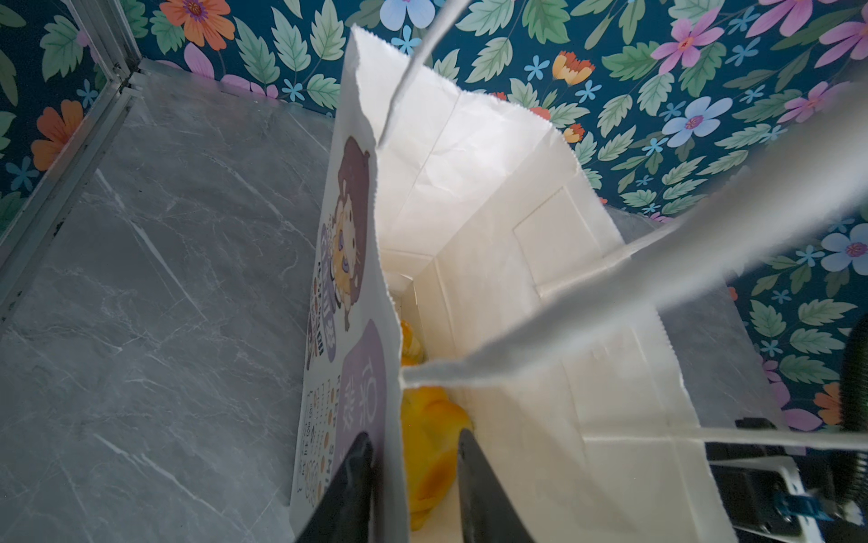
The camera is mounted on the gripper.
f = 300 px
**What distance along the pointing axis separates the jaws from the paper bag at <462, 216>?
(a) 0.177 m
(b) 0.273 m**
(a) 0.177 m

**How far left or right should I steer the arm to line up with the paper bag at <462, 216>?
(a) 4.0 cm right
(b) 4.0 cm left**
(a) 4.0 cm right

